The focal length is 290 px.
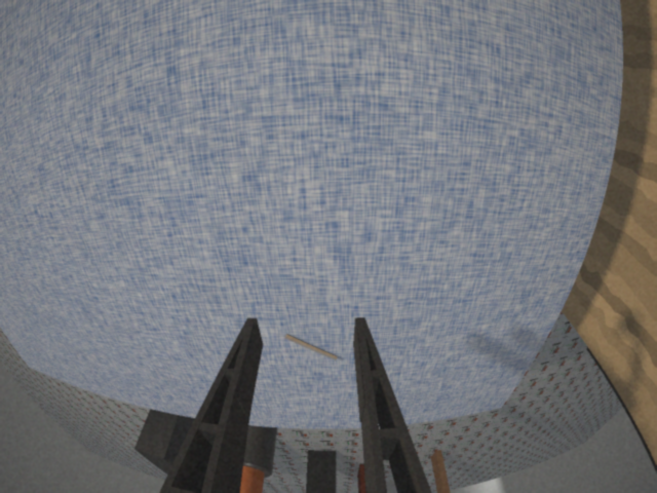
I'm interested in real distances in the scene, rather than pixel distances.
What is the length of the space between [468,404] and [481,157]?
30.3 centimetres

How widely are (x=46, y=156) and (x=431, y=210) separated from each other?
30.3cm

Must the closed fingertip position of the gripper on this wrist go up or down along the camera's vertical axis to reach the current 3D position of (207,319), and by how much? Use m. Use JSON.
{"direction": "down", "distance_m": 0.025}

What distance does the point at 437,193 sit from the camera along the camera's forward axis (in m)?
0.17

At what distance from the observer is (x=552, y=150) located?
154 mm

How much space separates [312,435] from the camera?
173.3 cm

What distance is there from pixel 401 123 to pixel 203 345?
0.24 metres

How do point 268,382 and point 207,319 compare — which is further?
point 268,382

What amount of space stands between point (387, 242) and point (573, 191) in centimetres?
15.7

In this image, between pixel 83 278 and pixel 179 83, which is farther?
pixel 83 278

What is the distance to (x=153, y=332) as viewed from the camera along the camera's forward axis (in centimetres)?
24.1

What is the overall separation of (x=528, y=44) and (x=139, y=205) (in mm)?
282

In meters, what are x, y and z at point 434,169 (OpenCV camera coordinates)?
(0.065, -0.047, 0.166)

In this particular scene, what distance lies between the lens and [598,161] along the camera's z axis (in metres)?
0.15

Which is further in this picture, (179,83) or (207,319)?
(207,319)

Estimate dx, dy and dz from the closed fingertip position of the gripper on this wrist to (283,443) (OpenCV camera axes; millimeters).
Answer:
(-321, 1419, 1694)

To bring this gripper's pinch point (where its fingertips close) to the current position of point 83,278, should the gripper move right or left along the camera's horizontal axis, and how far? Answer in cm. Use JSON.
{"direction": "left", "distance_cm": 22.6}

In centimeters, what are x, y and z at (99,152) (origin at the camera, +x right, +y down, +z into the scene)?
(-16.3, -6.7, 15.6)

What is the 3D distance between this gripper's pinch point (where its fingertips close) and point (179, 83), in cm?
15.6

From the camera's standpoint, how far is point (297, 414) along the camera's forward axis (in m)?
0.30

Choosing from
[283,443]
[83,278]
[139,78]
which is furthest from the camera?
[283,443]

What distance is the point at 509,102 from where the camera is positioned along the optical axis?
0.14m

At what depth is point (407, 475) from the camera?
0.07m

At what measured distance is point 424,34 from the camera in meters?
0.13

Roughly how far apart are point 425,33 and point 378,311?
0.636 ft

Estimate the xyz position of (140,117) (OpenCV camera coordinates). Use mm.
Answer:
(-120, -82, 147)

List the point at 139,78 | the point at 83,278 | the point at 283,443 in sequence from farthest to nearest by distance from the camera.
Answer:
the point at 283,443, the point at 83,278, the point at 139,78
